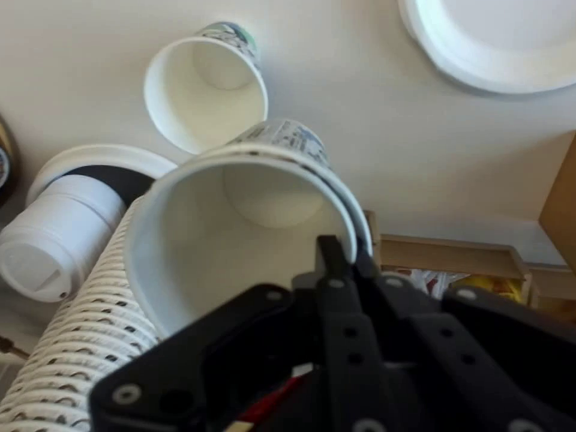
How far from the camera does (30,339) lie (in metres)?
0.643

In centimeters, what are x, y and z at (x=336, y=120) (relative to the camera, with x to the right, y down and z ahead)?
(4.7, -9.3, 43.4)

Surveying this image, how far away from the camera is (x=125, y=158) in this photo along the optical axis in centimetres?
43.8

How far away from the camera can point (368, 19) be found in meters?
0.379

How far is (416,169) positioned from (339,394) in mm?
413

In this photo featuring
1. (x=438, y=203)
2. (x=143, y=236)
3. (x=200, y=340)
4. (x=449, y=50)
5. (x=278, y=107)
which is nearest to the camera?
(x=200, y=340)

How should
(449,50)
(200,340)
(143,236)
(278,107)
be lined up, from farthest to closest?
(278,107) > (449,50) > (143,236) > (200,340)

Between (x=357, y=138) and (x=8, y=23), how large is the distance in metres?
0.345

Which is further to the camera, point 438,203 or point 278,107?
point 438,203

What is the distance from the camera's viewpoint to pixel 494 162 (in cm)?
45.8

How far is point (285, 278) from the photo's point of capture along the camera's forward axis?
216 millimetres

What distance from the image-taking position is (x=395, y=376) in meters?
0.094

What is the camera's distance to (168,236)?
19.0 centimetres

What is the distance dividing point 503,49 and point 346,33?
0.438ft

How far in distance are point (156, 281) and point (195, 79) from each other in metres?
0.281

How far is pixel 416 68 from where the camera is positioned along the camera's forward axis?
403 millimetres

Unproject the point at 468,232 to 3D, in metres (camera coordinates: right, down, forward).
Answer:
(0.202, 0.019, 0.511)

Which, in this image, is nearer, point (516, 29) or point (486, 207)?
point (516, 29)

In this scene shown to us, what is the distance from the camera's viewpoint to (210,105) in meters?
0.402

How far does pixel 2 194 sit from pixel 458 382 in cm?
51.1

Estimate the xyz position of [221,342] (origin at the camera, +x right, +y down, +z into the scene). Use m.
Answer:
(-0.015, 0.029, 0.099)

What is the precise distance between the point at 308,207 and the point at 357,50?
0.694ft

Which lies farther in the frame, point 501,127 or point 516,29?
point 501,127
